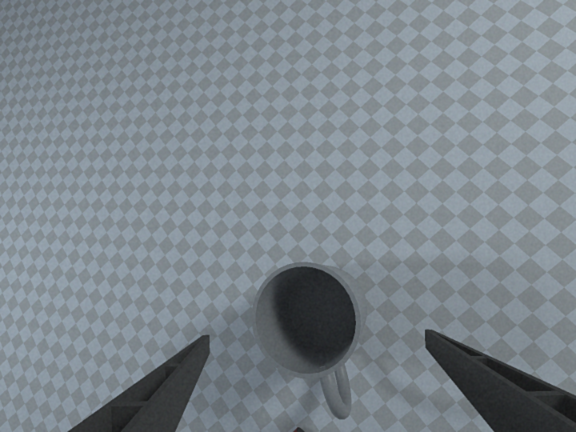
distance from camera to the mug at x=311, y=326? 28.8cm
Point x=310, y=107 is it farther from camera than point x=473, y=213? Yes
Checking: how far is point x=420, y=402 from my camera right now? 25.7cm
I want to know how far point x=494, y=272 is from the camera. 25.9cm
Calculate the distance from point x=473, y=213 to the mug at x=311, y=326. 17.0cm
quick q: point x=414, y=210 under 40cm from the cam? Yes
